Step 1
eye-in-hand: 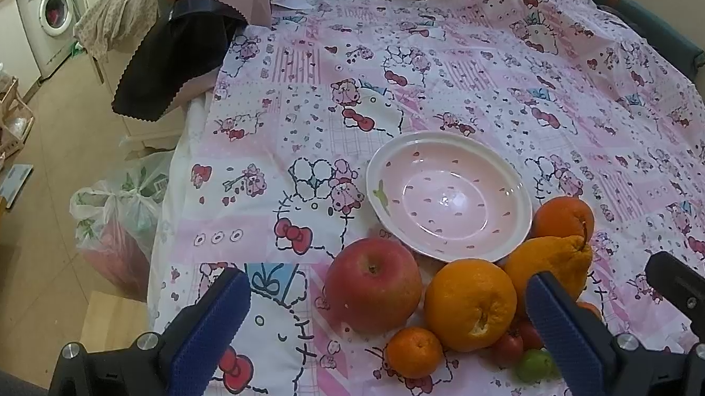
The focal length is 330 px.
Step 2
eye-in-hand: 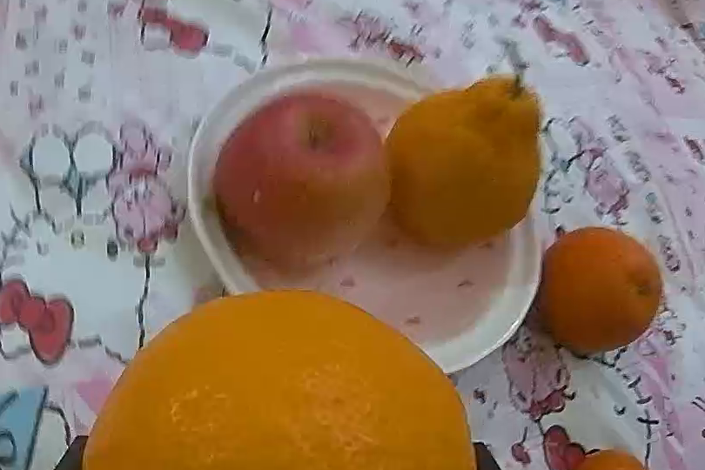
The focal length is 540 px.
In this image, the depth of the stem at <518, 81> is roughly 8.8 in.
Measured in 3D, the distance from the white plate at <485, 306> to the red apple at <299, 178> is 5.0 in.
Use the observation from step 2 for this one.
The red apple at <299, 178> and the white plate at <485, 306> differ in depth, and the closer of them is the red apple.
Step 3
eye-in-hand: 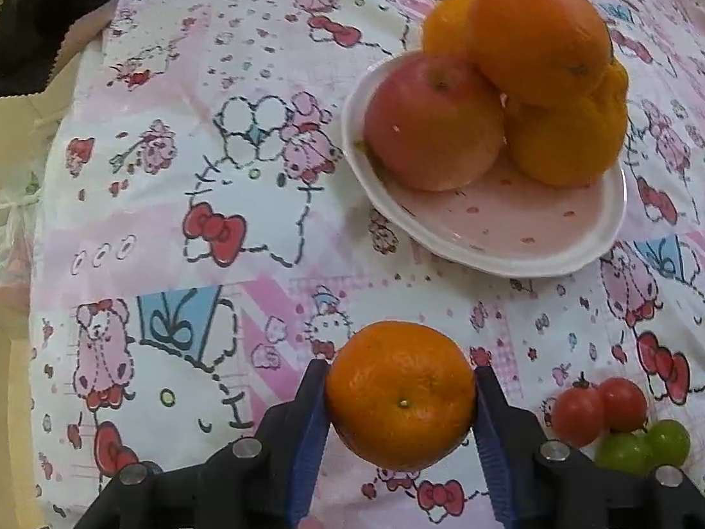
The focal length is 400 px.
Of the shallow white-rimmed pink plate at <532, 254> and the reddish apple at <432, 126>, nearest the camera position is the reddish apple.
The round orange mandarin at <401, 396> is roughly 1.7 in across.
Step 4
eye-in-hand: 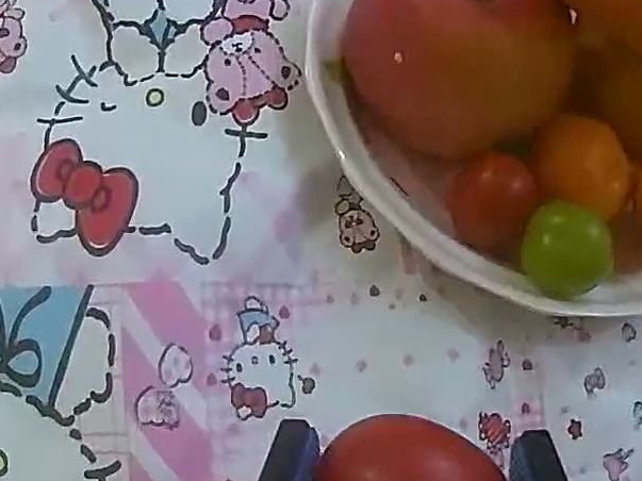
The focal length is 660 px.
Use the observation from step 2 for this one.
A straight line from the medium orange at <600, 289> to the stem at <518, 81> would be 4.5 in long.
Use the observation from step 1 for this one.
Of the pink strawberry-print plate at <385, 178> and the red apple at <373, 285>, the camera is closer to the red apple.
